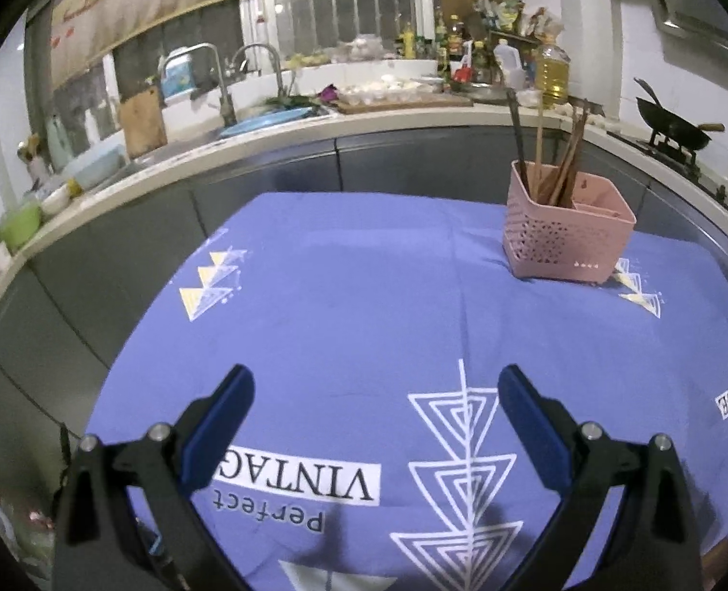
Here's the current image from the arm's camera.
Point (424, 440): less than 9.4 centimeters from camera?
[1] Yes [2] No

[2]

I'd like to know the distance between point (553, 479) and point (534, 390).
[1] 3.3 centimeters [2] 0.9 centimeters [3] 1.7 centimeters

[1]

Depth to point (553, 479), please.
[1] 6.0 centimeters [2] 11.2 centimeters [3] 20.9 centimeters

[1]

